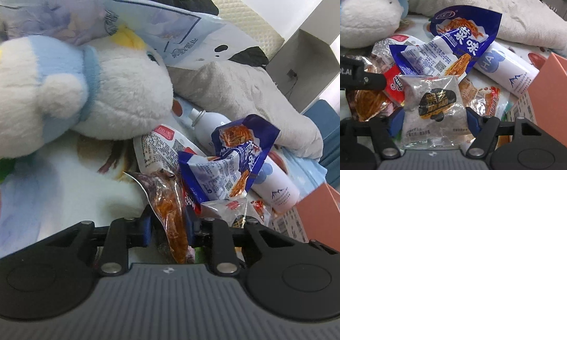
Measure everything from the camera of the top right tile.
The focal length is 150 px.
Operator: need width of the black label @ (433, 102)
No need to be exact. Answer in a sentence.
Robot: From the image, the width of the black label @ (433, 102) is estimated at 3 centimetres.
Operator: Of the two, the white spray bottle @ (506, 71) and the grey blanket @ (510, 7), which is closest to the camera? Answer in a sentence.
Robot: Out of the white spray bottle @ (506, 71) and the grey blanket @ (510, 7), closest to the camera is the white spray bottle.
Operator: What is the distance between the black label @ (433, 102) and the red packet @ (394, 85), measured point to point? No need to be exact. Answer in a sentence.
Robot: The 3D distance between the black label @ (433, 102) and the red packet @ (394, 85) comes to 6 centimetres.
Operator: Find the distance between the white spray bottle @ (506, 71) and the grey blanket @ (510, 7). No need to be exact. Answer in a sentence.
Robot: The 3D distance between the white spray bottle @ (506, 71) and the grey blanket @ (510, 7) comes to 29 centimetres.
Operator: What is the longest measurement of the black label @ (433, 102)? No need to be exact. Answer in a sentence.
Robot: The length of the black label @ (433, 102) is about 4 centimetres.
